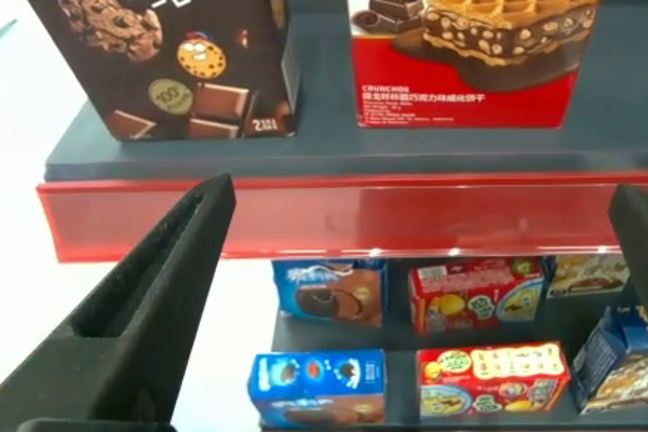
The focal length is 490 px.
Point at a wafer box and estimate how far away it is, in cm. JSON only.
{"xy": [474, 19], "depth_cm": 17.8}
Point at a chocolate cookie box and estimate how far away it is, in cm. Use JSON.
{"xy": [167, 19], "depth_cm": 17.4}
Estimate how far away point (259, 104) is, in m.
0.207
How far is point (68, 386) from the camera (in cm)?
6.9
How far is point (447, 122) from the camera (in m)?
0.214
